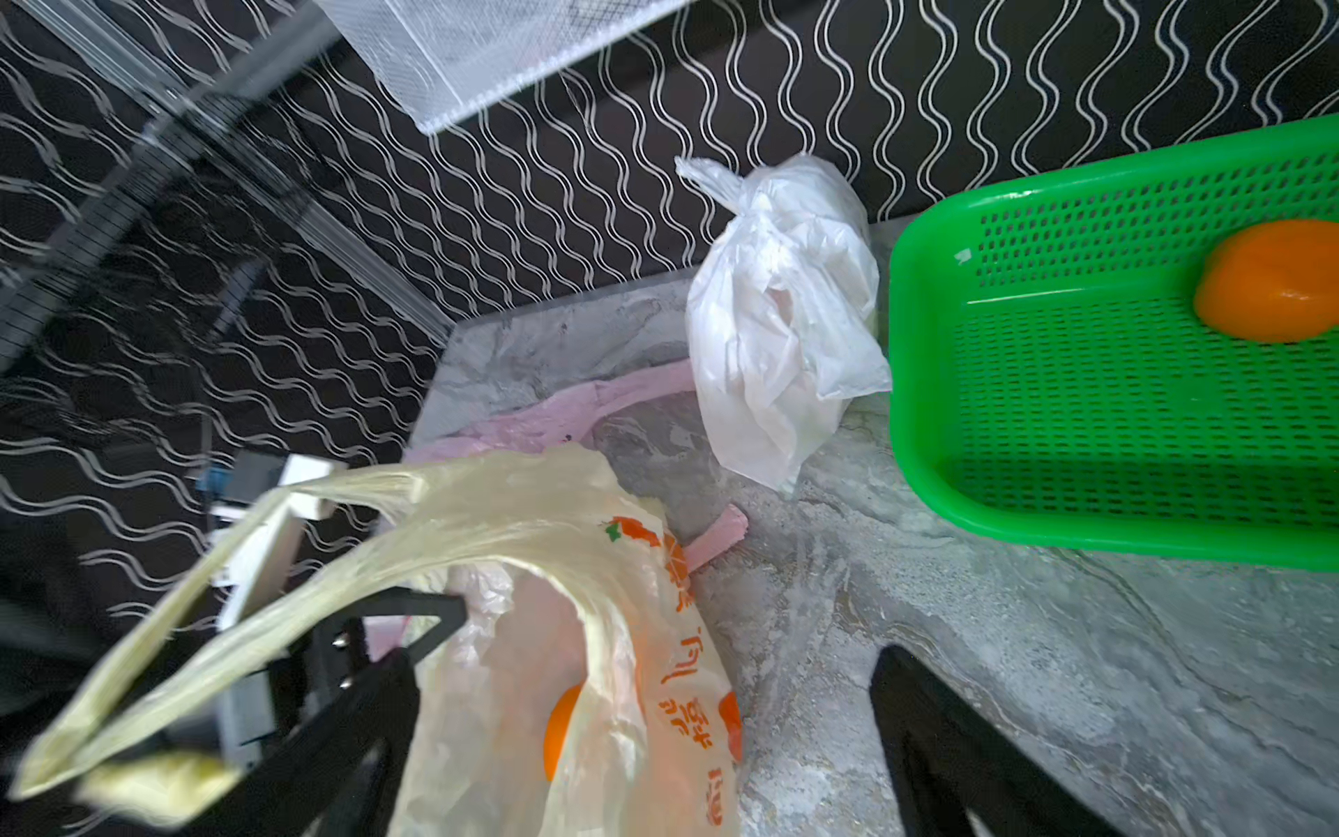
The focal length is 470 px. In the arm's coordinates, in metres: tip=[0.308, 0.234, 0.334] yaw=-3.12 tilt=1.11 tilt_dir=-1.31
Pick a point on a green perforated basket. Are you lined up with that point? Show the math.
Green perforated basket: at (1095, 425)
Going straight down, the gripper lands at: (842, 732)
Offset right in the picture ≈ 0.223 m
Offset up in the picture ≈ 0.184 m
Picture right, in the arm's axes = (cos(yaw), sin(yaw)) = (cos(-3.12), sin(-3.12)) = (-1.000, -0.022)
Picture up, in the arm's axes = (-sin(yaw), cos(yaw)) = (0.022, -1.000)
Move = offset right * picture right + offset up * picture up = 0.223 * (-1.000, -0.022) + 0.184 * (0.022, -1.000) = (-0.219, -0.189) m
Target = tip + move = (0.308, 0.234) + (-0.219, -0.189) = (0.089, 0.045) m
Length of the move = sqrt((-0.219)^2 + (-0.189)^2) = 0.289 m
Lined up (within 0.02 m)? 0.289 >= 0.02, so no
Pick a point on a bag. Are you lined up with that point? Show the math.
Bag: at (783, 294)
Going straight down, the gripper lands at: (842, 732)
Offset right in the picture ≈ 0.028 m (as if seen from straight overhead; perspective puts the point's pixel left of the landing spot)
Offset up in the picture ≈ 0.257 m
Picture right, in the arm's axes = (cos(yaw), sin(yaw)) = (cos(-3.12), sin(-3.12)) = (-1.000, -0.022)
Picture up, in the arm's axes = (-sin(yaw), cos(yaw)) = (0.022, -1.000)
Move = offset right * picture right + offset up * picture up = 0.028 * (-1.000, -0.022) + 0.257 * (0.022, -1.000) = (-0.022, -0.258) m
Target = tip + move = (0.308, 0.234) + (-0.022, -0.258) = (0.286, -0.024) m
Length of the move = sqrt((-0.022)^2 + (-0.258)^2) = 0.259 m
Lined up (within 0.02 m)? 0.259 >= 0.02, so no
